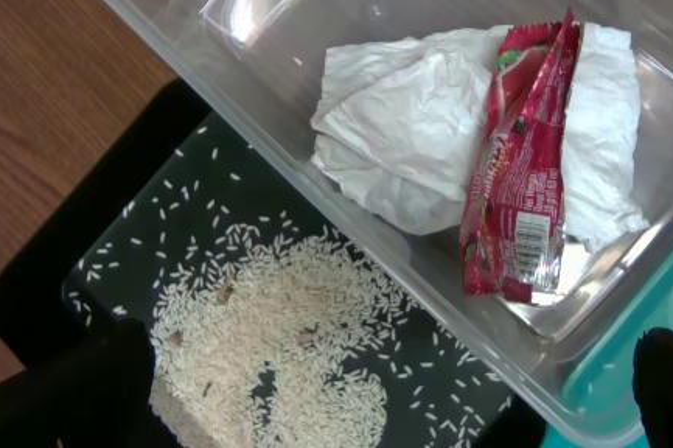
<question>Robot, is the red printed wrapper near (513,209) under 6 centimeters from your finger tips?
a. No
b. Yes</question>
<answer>a. No</answer>
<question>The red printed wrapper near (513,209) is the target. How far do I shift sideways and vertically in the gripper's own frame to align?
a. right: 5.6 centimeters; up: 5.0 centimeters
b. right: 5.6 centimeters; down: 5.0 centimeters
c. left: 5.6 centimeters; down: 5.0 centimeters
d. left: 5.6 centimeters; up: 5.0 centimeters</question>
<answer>b. right: 5.6 centimeters; down: 5.0 centimeters</answer>
